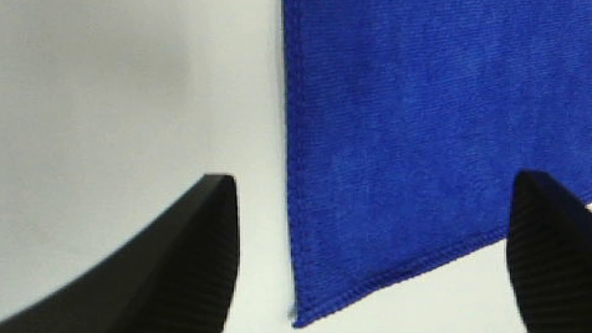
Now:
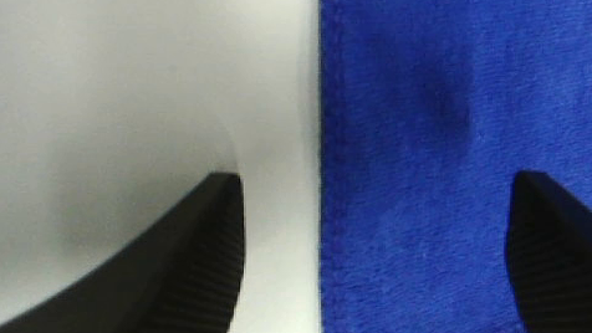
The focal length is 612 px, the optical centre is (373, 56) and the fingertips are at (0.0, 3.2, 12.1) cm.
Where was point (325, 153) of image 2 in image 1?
[289, 107]
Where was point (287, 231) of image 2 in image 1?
[262, 165]
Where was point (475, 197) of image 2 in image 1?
[405, 145]
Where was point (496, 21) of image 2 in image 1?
[415, 10]
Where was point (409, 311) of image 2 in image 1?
[357, 235]
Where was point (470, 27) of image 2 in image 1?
[395, 14]
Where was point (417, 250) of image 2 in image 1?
[361, 186]
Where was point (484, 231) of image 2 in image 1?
[412, 173]
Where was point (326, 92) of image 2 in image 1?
[289, 60]
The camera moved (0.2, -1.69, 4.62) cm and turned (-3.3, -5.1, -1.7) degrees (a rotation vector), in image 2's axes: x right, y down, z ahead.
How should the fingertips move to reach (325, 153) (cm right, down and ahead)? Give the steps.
Same point in image 1: (289, 107)
Lens distortion: small
With the camera's turn undone = (289, 107) rotated by (3.3, 5.1, 1.7) degrees = (343, 70)
Disparity in y = 70 − 153 = -83 px
Pixels from centre = 70 − 56 = 14 px
Depth = (focal length × move down − pixels from centre × move ahead) ÷ disparity = (612 × (-1.69) − 14 × 4.62) ÷ (-83) = (-1034.28 − 64.68) ÷ (-83) = -1098.96 ÷ (-83) = 13.2 cm
Right of the camera = (x − centre x) × depth ÷ focal length = (325 − 373) × 13.2 ÷ 612 = -1.0 cm
Down from the camera = (y − centre y) × depth ÷ focal length = (153 − 56) × 13.2 ÷ 612 = 2.1 cm
From the fingertips = (right, down, depth) − fingertips = (-1.0, 2.1, 13.2) − (0.0, 3.2, 12.1) = (-1.0, -1.1, 1.1) cm
Between the fingers? maybe
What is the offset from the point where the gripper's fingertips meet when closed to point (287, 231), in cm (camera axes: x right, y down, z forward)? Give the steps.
Same point in image 1: (262, 165)
Lens distortion: small
With the camera's turn undone = (262, 165) rotated by (3.3, 5.1, 1.7) degrees = (316, 125)
Disparity in y = 125 − 231 = -106 px
Pixels from centre = 125 − 56 = 69 px
Depth = (focal length × move down − pixels from centre × move ahead) ÷ disparity = (612 × (-1.69) − 69 × 4.62) ÷ (-106) = (-1034.28 − 318.78) ÷ (-106) = -1353.06 ÷ (-106) = 12.8 cm
Right of the camera = (x − centre x) × depth ÷ focal length = (287 − 373) × 12.8 ÷ 612 = -1.8 cm
Down from the camera = (y − centre y) × depth ÷ focal length = (231 − 56) × 12.8 ÷ 612 = 3.7 cm
From the fingertips = (right, down, depth) − fingertips = (-1.8, 3.7, 12.8) − (0.0, 3.2, 12.1) = (-1.8, 0.5, 0.7) cm
Between the fingers? yes
